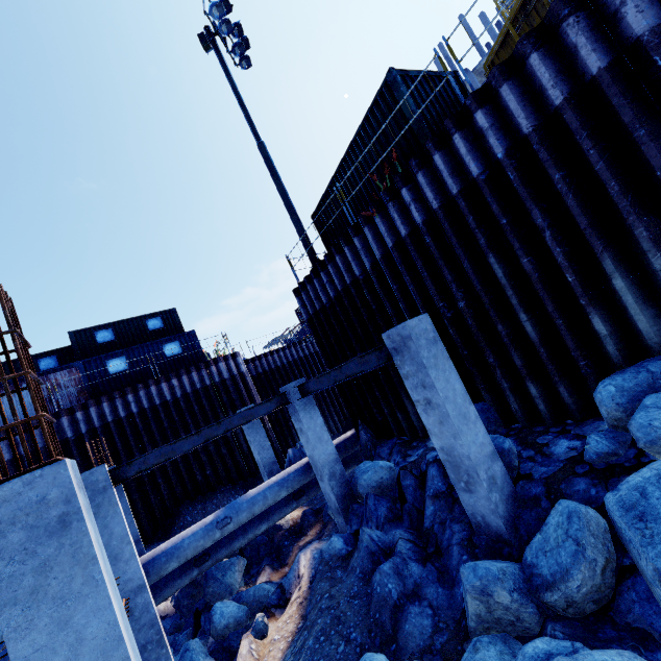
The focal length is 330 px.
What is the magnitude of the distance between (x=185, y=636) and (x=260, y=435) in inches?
242

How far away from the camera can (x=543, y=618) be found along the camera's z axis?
3823 millimetres

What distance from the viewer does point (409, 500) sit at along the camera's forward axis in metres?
7.44

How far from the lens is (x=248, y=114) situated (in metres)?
13.0

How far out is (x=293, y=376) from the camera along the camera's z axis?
2470cm

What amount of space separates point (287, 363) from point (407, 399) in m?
16.4

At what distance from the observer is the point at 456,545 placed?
18.0 ft

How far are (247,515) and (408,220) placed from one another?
30.0 ft

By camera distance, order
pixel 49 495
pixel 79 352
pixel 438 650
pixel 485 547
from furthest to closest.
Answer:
pixel 79 352 > pixel 485 547 > pixel 438 650 > pixel 49 495

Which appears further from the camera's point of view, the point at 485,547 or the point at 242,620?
the point at 242,620

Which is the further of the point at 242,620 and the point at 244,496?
the point at 244,496

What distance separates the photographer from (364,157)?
9760 millimetres

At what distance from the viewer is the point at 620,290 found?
16.5 feet

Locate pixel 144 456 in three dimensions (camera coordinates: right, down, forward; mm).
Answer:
(-4155, 2799, 7466)

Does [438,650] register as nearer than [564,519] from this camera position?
No

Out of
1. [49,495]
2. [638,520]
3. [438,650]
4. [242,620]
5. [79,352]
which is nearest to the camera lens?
[49,495]

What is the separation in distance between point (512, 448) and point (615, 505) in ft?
7.76

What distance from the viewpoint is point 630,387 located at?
4.75 meters

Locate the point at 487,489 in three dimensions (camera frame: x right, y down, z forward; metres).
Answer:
(2.34, 2.37, 4.99)

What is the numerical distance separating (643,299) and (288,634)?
28.6 ft

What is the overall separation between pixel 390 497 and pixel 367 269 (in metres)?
5.84

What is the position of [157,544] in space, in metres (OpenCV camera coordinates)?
(-7.00, 8.68, 13.58)

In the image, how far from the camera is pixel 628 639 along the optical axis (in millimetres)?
3209
